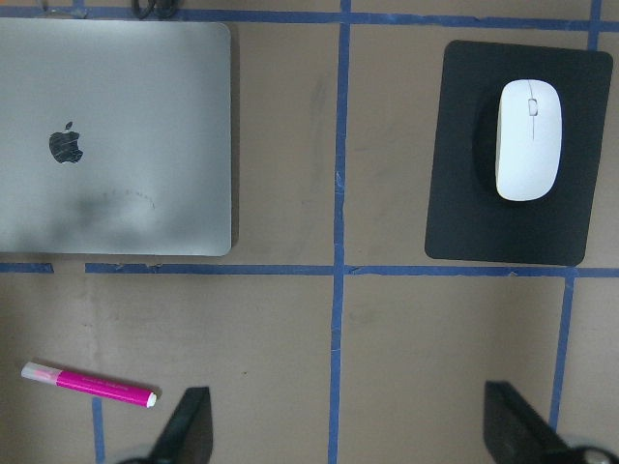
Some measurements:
Along the viewing direction, how far away is the point at <456, 83> in inches? 16.7
How far from the camera would you say the point at <506, 17> is in inches? 16.4
Tell me how far into the scene the point at <458, 294> sits, measured from the camera. In inches, please. 18.0
Tell me how far into the scene the point at <431, 333> sits, measured from the camera. In inches, please. 18.2
What's the range from the camera to the point at <261, 243> in inches? 17.4
Report the depth value at the point at <599, 356>. In inches, please. 18.6
